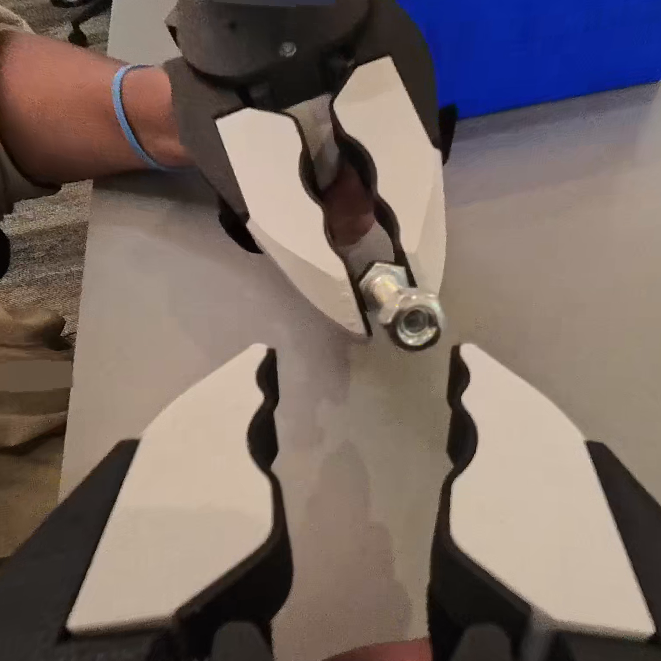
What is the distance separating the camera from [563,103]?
1.267 feet

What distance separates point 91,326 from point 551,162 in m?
0.333

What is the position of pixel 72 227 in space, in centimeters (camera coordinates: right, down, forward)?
(-79.6, -30.6, 159.3)

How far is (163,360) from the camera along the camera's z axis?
0.281m

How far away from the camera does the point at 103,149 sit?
0.358m

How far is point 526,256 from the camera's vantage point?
0.970 feet

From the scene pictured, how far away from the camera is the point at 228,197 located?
172 millimetres

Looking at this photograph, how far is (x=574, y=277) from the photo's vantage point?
28.1 cm

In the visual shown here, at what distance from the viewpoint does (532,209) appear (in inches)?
12.57

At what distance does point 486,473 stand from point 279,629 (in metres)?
0.156

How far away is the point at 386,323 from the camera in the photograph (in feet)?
0.434

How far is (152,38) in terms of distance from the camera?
52.9 cm

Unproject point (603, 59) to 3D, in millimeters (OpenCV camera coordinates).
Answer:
(207, -200, 363)

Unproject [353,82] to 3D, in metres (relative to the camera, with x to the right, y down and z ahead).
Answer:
(0.010, -0.087, 0.179)
